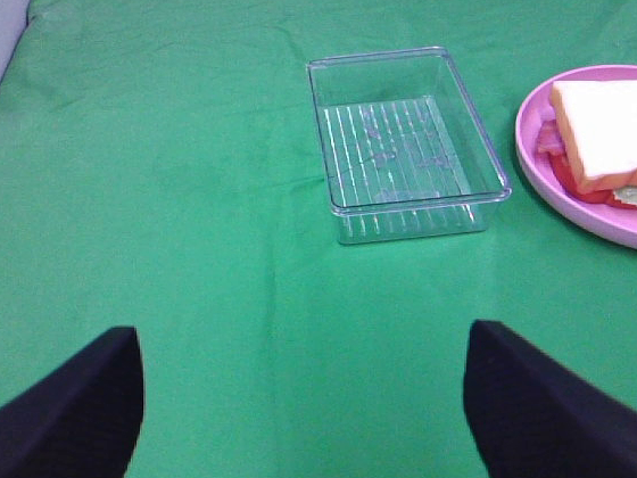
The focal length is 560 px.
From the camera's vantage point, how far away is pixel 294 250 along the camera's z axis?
445mm

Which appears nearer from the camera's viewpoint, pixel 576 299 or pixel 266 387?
pixel 266 387

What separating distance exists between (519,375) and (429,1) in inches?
25.89

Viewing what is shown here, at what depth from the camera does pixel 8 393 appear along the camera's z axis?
0.377 meters

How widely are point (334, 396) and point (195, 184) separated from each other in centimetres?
22.6

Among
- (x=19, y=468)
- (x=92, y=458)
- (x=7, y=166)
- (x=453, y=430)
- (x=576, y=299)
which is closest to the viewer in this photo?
(x=19, y=468)

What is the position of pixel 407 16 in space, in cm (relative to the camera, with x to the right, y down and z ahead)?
(10.4, -25.9, 65.0)

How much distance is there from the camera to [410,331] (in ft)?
1.315

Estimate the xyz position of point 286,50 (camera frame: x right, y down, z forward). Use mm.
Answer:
(-36, -209, 615)

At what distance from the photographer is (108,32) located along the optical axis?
0.644 metres

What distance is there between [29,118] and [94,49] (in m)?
0.125

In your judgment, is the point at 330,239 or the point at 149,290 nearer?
the point at 149,290

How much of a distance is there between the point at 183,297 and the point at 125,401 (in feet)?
1.044

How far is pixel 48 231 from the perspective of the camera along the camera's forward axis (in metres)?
0.461

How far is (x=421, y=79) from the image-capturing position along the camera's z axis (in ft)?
1.789

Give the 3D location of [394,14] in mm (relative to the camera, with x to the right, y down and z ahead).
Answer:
(89, -264, 654)

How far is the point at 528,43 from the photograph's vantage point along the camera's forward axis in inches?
24.02

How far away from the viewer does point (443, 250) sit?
0.443 meters

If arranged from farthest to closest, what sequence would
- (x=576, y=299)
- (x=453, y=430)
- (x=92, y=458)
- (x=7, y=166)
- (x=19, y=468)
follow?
(x=7, y=166) > (x=576, y=299) > (x=453, y=430) > (x=92, y=458) > (x=19, y=468)

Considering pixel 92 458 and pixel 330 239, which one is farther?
pixel 330 239

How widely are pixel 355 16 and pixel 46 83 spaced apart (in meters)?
0.353

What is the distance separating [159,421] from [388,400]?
0.147m

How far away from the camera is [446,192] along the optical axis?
1.572ft
